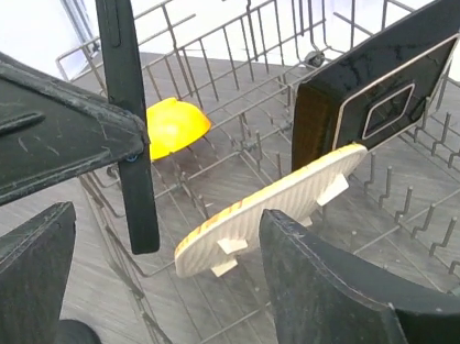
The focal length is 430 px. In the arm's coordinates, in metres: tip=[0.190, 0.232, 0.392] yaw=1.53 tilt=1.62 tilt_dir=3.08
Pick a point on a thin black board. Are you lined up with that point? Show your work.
Thin black board: at (387, 92)
Going straight down, the gripper lands: below the picture
Offset right in the picture ≈ 0.168 m
Offset up in the picture ≈ 0.257 m
Picture right, in the arm's axes = (cos(yaw), sin(yaw)) = (cos(1.53), sin(1.53)) = (0.041, 0.999)
Picture up, in the arm's axes = (-sin(yaw), cos(yaw)) = (-0.999, 0.041)
Move = offset right * picture right + offset up * picture up = 0.168 * (0.041, 0.999) + 0.257 * (-0.999, 0.041) = (-0.250, 0.178) m
New position = tip + move = (0.190, 0.232) + (-0.250, 0.178) = (-0.060, 0.410) m
Length of the move = sqrt((-0.250)^2 + 0.178^2) = 0.307 m
Lined up (within 0.02 m)? 0.307 >= 0.02, so no
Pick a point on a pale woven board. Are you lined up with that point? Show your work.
Pale woven board: at (281, 201)
Going straight down, the gripper lands: below the picture
Offset right in the picture ≈ 0.043 m
Offset up in the picture ≈ 0.132 m
Picture right, in the arm's axes = (cos(yaw), sin(yaw)) = (cos(1.53), sin(1.53)) = (0.041, 0.999)
Picture up, in the arm's axes = (-sin(yaw), cos(yaw)) = (-0.999, 0.041)
Move = offset right * picture right + offset up * picture up = 0.043 * (0.041, 0.999) + 0.132 * (-0.999, 0.041) = (-0.130, 0.048) m
New position = tip + move = (0.190, 0.232) + (-0.130, 0.048) = (0.060, 0.280) m
Length of the move = sqrt((-0.130)^2 + 0.048^2) = 0.139 m
Lined up (within 0.02 m)? 0.139 >= 0.02, so no
